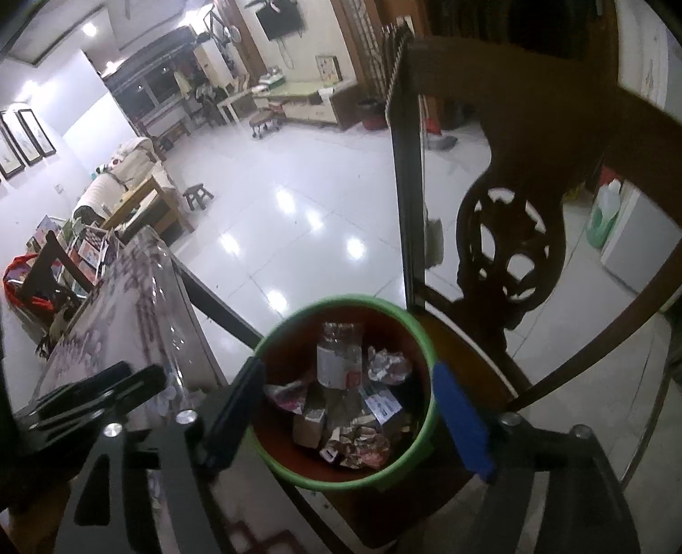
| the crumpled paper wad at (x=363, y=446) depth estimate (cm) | 31 |
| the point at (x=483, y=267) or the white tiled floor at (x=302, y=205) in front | point at (x=483, y=267) |
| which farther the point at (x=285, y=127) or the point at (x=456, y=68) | point at (x=285, y=127) |
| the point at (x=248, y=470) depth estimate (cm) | 21 |
